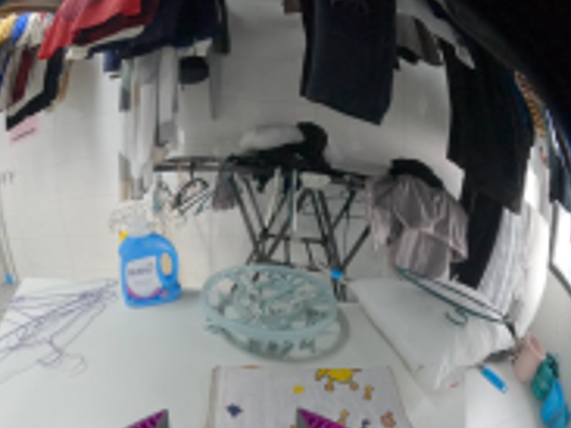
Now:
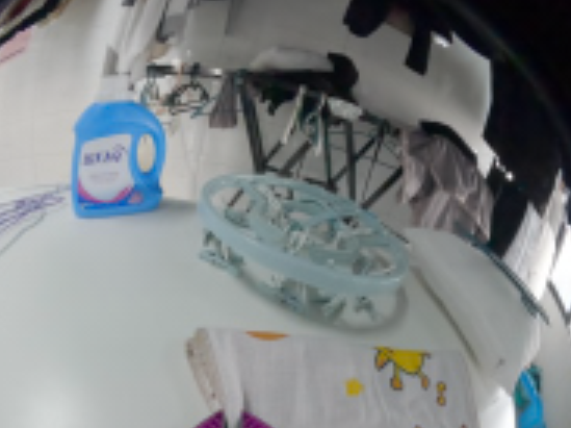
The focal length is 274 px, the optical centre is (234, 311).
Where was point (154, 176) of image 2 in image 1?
[174, 278]
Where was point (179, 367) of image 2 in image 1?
[194, 384]
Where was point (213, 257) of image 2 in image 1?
[212, 328]
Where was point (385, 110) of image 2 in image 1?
[359, 160]
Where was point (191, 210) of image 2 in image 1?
[201, 297]
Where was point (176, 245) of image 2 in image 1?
[192, 322]
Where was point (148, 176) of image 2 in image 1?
[170, 278]
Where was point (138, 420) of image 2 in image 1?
[175, 407]
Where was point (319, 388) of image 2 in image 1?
[262, 390]
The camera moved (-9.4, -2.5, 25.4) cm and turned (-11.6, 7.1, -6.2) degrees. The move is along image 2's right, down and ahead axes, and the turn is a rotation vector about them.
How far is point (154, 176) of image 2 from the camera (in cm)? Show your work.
Match in image 1: (174, 278)
Lens distortion: too large to triangulate
Estimated depth ≈ 40.2 cm
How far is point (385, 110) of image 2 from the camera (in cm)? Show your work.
Match in image 1: (359, 160)
Lens distortion: too large to triangulate
Estimated depth ≈ 100.5 cm
